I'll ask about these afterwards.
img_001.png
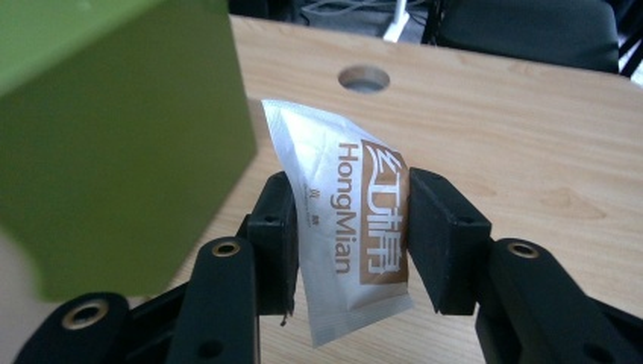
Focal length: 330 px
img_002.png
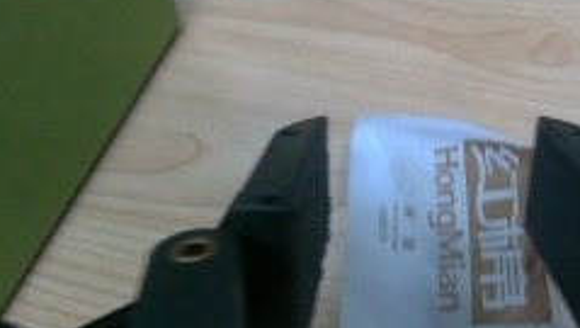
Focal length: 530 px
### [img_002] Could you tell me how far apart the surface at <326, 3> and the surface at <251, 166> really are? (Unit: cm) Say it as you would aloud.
six centimetres

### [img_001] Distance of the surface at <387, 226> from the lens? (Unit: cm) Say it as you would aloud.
nine centimetres

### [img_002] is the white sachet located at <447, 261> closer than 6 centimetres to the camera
no

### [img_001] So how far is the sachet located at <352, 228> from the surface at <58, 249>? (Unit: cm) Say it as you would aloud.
ten centimetres

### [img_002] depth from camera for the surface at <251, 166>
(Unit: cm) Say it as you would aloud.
fourteen centimetres

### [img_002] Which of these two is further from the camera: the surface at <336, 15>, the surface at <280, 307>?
the surface at <336, 15>

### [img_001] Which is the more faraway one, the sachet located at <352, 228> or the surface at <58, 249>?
the surface at <58, 249>

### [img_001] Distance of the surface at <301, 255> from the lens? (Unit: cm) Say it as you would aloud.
nine centimetres

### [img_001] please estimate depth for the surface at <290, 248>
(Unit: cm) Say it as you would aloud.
eight centimetres

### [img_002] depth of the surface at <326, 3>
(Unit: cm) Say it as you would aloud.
seventeen centimetres

